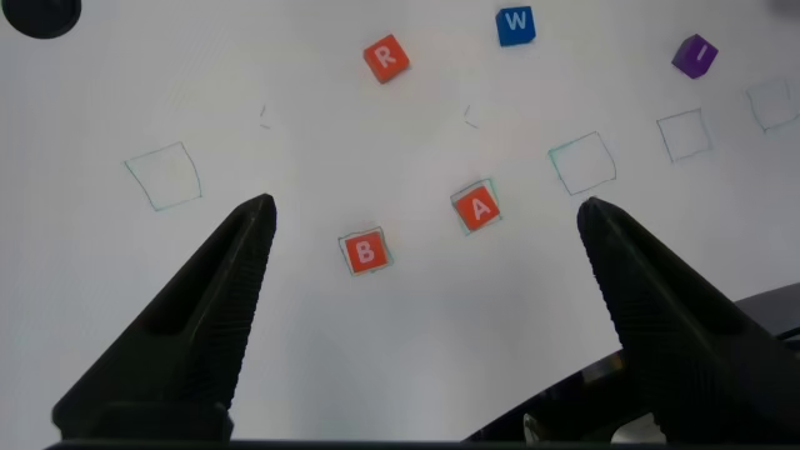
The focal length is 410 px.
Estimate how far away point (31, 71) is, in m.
0.33
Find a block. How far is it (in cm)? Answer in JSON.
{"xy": [695, 55], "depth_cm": 39.3}
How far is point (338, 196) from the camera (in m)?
0.36
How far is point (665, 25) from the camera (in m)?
0.41
